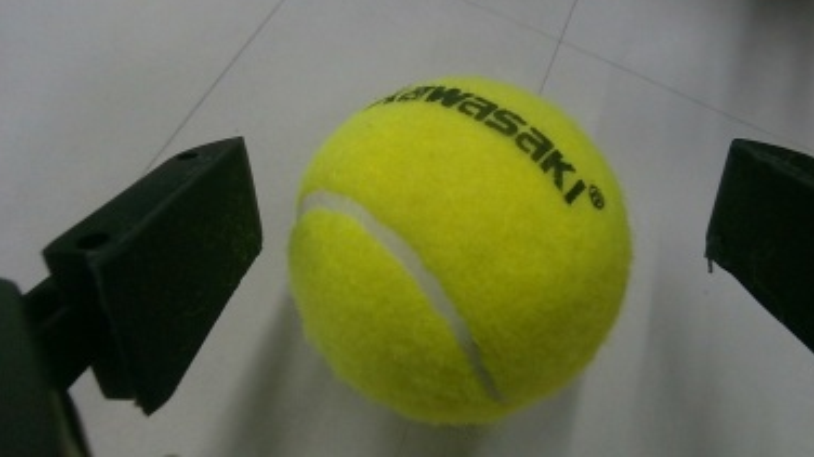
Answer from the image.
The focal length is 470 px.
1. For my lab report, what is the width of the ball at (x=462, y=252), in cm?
5.6
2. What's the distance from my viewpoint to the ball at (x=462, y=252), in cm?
6.6
